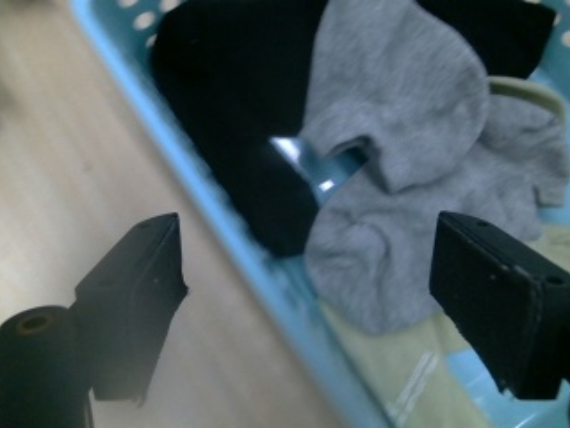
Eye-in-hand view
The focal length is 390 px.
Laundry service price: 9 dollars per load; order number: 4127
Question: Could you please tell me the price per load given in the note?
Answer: 9 dollars per load

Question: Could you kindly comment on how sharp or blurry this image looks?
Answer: The image looks rather soft and blurry overall.

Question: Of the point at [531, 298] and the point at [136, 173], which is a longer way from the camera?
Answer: point at [136, 173]

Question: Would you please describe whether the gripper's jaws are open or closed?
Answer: The gripper's jaws are open, with a wide gap between them.

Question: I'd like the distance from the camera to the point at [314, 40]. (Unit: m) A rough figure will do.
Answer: 0.22

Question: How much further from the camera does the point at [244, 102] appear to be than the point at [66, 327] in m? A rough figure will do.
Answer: 0.16

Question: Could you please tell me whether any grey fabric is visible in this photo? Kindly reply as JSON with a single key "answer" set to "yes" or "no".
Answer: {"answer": "yes"}

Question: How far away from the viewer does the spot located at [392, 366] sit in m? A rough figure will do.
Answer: 0.19

